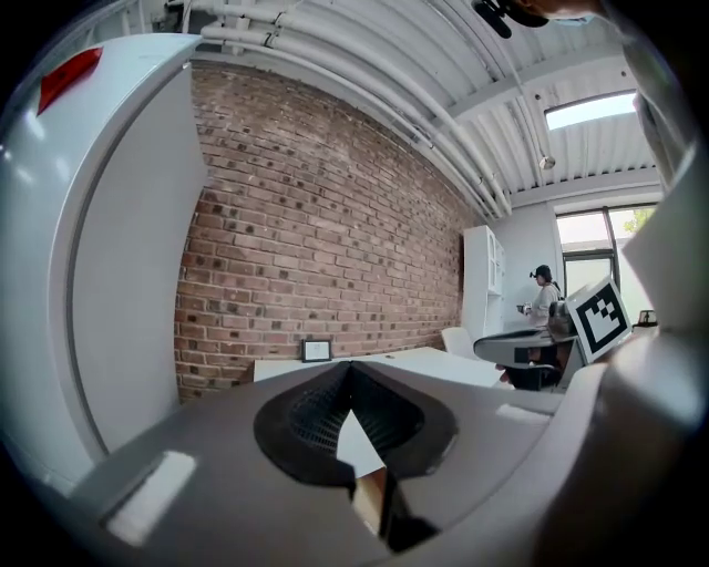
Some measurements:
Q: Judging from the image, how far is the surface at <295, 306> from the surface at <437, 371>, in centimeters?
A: 82.1 cm.
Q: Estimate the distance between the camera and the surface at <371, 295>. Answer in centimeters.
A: 101.4 cm.
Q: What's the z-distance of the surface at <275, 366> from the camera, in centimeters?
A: 65.5 cm.
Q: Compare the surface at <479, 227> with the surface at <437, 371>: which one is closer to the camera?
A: The surface at <437, 371>.
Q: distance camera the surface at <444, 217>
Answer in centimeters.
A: 155.9 cm.
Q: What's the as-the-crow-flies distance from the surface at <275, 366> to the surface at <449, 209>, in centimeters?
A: 209.3 cm.
